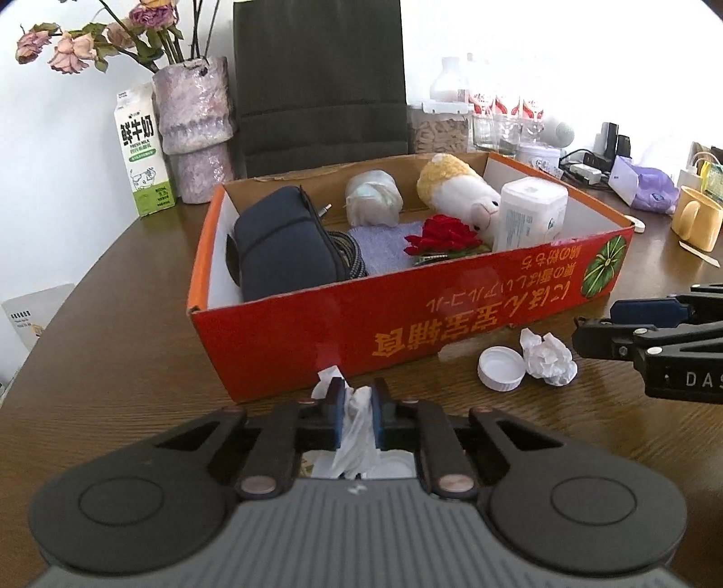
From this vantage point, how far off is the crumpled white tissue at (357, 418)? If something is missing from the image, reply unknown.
12.6 cm.
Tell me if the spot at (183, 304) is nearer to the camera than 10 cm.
No
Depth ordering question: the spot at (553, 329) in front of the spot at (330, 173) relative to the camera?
Yes
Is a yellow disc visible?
No
